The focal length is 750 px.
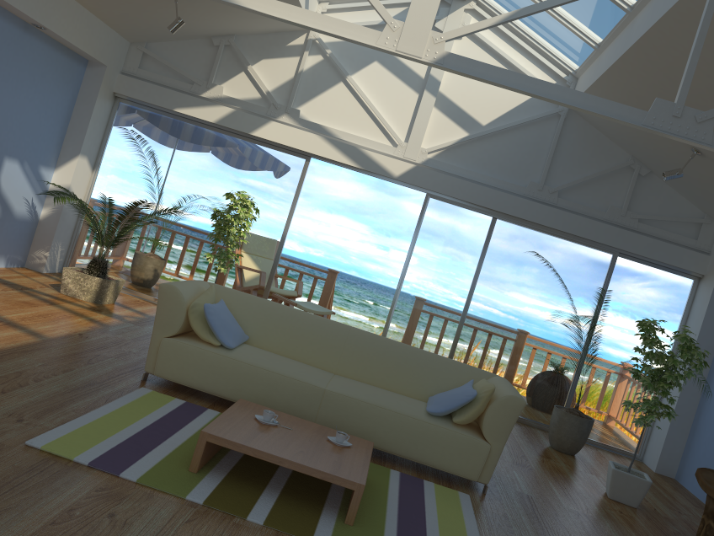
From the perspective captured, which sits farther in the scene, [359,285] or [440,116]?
[359,285]

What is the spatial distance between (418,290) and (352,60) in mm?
2506

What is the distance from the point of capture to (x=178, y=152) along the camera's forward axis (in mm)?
7974

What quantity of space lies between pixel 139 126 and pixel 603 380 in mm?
5560

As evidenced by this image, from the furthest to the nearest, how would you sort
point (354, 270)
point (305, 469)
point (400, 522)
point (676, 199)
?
point (354, 270) → point (676, 199) → point (400, 522) → point (305, 469)

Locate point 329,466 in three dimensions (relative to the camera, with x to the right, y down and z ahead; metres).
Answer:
(-0.13, 0.93, 3.54)

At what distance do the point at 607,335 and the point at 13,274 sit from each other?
19.3 ft

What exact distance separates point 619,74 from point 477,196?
2.01 m

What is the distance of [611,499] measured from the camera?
5.57m

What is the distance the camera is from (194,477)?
3.43 meters

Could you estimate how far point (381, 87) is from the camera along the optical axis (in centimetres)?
779

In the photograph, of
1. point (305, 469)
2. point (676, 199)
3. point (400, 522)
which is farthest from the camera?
point (676, 199)

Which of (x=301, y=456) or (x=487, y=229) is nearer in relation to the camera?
(x=301, y=456)

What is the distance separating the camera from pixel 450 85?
773cm

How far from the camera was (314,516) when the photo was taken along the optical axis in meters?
3.42

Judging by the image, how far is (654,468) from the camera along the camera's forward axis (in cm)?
727

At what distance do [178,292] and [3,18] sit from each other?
3.05 metres

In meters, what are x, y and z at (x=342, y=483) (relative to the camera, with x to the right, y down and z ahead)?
(-0.07, 0.98, 3.44)

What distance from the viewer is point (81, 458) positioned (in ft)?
10.7

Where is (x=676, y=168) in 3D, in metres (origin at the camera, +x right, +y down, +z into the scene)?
(3.02, -0.94, 7.00)

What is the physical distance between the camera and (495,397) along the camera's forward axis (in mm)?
4718

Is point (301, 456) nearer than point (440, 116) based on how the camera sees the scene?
Yes

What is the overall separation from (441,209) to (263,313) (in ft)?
9.67
